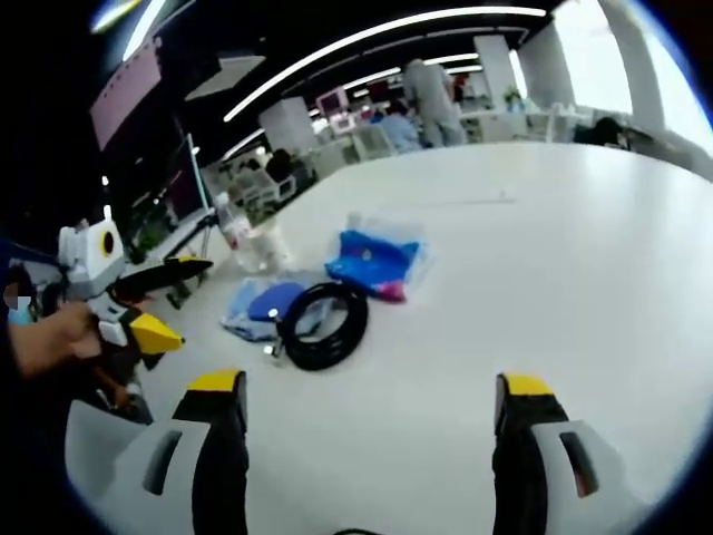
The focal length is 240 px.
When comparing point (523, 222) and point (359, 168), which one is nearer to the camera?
point (523, 222)

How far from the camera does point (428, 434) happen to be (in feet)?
0.468

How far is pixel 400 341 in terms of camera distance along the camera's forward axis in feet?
0.731

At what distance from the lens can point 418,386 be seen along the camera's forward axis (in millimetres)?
179

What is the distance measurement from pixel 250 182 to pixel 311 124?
115.12 inches

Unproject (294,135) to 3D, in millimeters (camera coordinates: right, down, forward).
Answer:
(-1733, -3237, 4750)

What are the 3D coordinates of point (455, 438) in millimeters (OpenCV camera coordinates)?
(64, 123, 133)

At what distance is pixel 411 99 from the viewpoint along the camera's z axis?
2.059m

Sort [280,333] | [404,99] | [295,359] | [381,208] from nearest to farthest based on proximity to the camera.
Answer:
1. [295,359]
2. [280,333]
3. [381,208]
4. [404,99]

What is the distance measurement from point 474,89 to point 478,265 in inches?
225.31

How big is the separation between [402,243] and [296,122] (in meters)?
5.989

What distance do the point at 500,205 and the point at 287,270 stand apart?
0.390 metres

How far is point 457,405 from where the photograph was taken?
0.154 meters

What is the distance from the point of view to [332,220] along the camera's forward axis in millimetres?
541

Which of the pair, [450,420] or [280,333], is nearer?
[450,420]

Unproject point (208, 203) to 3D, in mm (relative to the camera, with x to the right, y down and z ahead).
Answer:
(-446, -192, 534)

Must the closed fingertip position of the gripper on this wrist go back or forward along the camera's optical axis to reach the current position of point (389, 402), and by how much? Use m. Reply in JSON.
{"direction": "forward", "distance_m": 0.047}

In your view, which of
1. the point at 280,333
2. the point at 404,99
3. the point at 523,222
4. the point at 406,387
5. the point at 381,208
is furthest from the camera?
the point at 404,99

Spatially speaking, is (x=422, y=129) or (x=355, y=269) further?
(x=422, y=129)

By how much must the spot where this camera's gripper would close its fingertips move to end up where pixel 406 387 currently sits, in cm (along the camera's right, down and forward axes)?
(2.1, 4.3, 5.5)

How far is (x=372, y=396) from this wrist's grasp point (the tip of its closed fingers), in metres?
0.078

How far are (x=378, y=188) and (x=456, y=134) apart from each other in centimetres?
228.1

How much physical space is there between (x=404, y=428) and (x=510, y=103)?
3480 mm

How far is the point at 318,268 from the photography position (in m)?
0.370

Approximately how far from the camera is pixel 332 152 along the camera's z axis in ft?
10.797

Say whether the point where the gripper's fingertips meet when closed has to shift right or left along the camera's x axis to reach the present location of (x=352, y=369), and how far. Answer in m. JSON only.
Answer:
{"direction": "left", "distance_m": 0.026}

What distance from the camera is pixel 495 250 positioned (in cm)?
27.9
